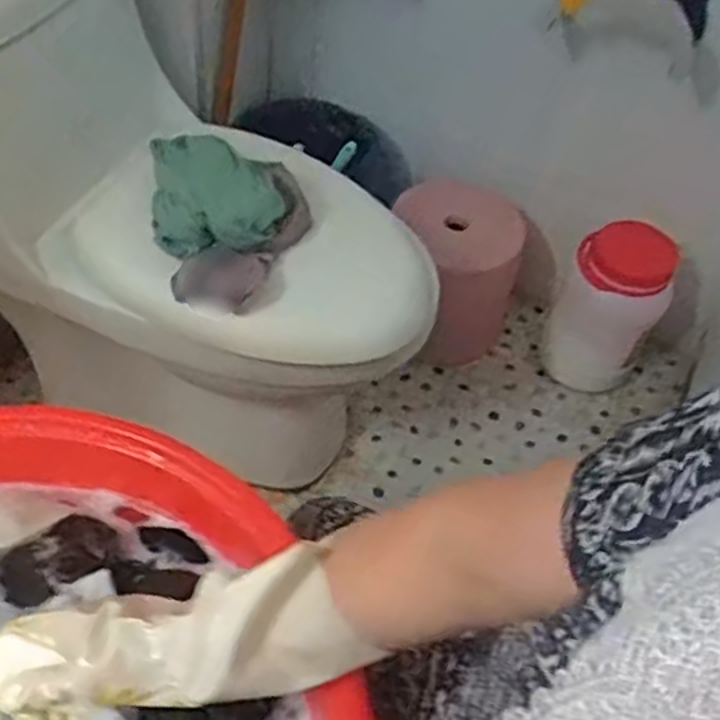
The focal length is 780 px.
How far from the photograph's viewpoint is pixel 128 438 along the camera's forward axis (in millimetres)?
602

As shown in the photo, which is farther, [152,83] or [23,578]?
[152,83]

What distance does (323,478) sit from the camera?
1314 mm

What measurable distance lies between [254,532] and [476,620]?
8.31 inches

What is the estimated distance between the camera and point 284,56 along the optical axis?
4.964 feet

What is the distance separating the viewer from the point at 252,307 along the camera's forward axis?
0.952 meters

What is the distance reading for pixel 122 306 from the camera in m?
0.966

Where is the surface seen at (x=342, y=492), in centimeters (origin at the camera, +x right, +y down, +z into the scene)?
(-3.1, 22.7, 132.4)

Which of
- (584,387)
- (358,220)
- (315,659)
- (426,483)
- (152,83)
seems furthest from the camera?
(584,387)

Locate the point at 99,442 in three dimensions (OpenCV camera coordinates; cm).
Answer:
(-20.7, 6.5, 60.3)

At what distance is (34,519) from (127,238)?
51.1 centimetres

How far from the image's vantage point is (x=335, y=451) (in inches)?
54.17

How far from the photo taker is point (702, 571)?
0.828 ft

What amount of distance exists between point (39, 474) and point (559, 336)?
3.591 ft

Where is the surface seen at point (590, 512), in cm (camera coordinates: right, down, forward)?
(9.7, 6.5, 33.5)

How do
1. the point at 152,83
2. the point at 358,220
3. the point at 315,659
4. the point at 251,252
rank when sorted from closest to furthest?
1. the point at 315,659
2. the point at 251,252
3. the point at 358,220
4. the point at 152,83

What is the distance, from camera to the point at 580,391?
152.7 cm

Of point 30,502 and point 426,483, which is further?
point 426,483

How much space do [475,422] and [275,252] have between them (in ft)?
2.169

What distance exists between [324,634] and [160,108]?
991 mm

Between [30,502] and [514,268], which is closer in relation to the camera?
[30,502]

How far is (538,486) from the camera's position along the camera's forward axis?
15.93 inches

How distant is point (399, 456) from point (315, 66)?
75.5cm
